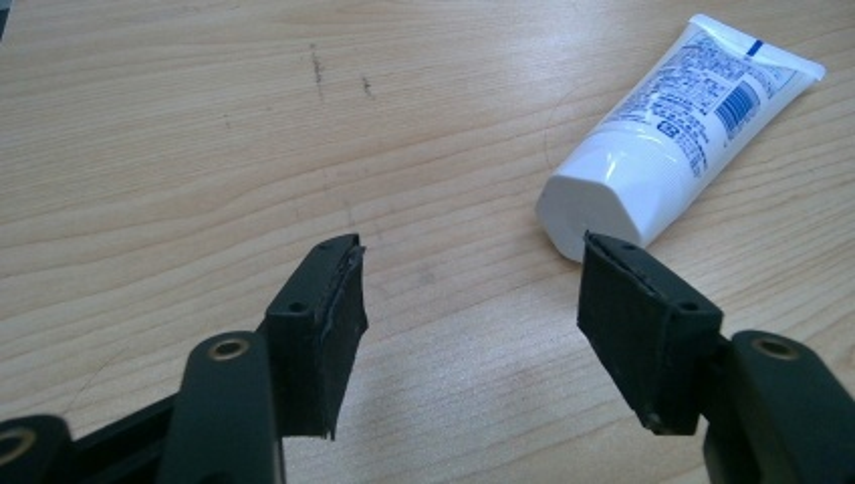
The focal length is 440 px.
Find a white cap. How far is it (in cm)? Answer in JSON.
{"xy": [616, 194], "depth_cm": 12.2}
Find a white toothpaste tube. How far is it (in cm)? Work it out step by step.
Pixel: (724, 79)
Endpoints: (628, 94), (711, 180)
Size in the image = sqrt((711 - 628)^2 + (180 - 94)^2) = 120 px
Actual size: about 4.0 cm
Distance from the camera = focal length * actual size / size in the image = 440 * 4.0 / 120 = 14.7 cm
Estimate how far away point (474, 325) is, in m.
0.144
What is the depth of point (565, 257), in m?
0.156
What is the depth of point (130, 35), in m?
0.226
